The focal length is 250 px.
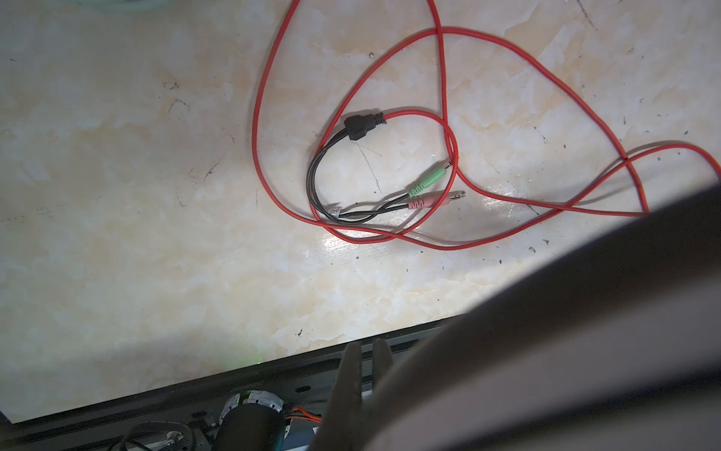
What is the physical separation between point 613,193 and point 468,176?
138 millimetres

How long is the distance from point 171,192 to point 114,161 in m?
0.042

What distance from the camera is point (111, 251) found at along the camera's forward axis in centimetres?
21.1

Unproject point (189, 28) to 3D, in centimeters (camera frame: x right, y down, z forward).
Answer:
(-11.7, -11.6, 16.8)

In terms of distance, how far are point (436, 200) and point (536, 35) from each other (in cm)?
13.2

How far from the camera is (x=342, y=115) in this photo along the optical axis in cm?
19.0

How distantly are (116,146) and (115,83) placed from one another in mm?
41

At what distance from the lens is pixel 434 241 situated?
22.9cm

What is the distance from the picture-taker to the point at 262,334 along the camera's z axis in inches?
9.74

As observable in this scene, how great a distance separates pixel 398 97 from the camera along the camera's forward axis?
0.190 meters

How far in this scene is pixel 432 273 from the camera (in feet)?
0.786

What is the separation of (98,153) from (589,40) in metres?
0.374

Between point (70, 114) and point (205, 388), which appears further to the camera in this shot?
point (205, 388)

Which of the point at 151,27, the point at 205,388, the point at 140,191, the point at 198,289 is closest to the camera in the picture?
the point at 151,27

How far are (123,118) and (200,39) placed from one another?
7.9 cm

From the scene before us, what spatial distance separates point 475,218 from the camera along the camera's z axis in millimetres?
225

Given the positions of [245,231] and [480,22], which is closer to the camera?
[480,22]

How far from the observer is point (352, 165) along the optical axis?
203 mm

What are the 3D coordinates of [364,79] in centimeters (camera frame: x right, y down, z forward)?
(0.0, -9.1, 18.3)

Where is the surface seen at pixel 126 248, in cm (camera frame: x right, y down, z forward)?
(-19.9, 2.7, 21.1)

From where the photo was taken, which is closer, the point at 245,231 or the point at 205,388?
the point at 245,231

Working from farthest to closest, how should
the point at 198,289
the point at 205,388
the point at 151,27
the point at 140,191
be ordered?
1. the point at 205,388
2. the point at 198,289
3. the point at 140,191
4. the point at 151,27

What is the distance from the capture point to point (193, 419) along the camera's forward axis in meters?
0.260
